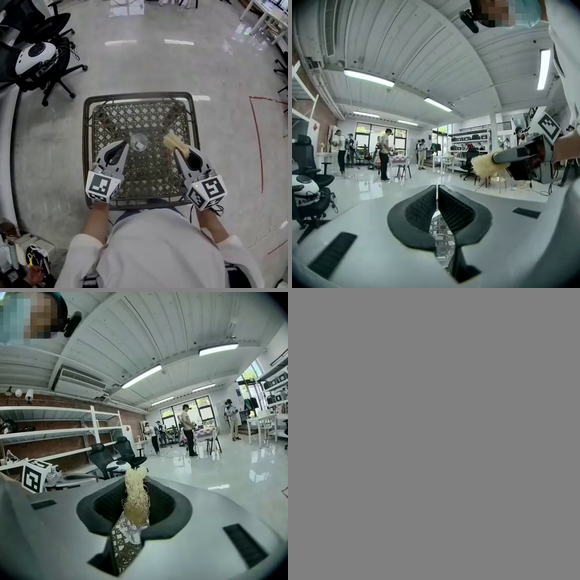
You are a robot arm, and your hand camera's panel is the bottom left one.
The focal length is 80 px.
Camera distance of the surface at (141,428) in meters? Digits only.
5.05
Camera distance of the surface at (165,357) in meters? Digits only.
1.75
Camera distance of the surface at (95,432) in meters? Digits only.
1.78
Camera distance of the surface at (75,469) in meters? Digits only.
1.53
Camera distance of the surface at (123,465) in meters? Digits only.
1.29
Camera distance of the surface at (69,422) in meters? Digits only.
1.69
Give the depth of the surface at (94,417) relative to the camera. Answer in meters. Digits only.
1.78
